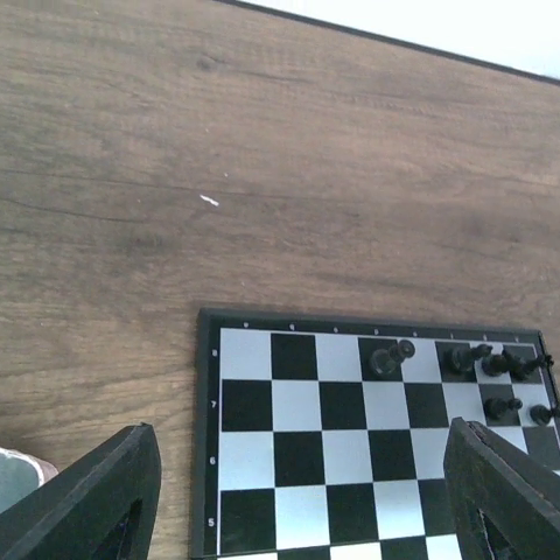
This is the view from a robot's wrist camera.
The black pawn at pixel (385, 361) sideways from the fingers: how far, in cm?

Right by 5.7 centimeters

In which lateral direction, left or right, does the board at pixel (321, 454) sit relative to the gripper?

Right

From this vantage point, how far off is the black pawn at pixel (385, 361), in cm?

31.0 centimeters

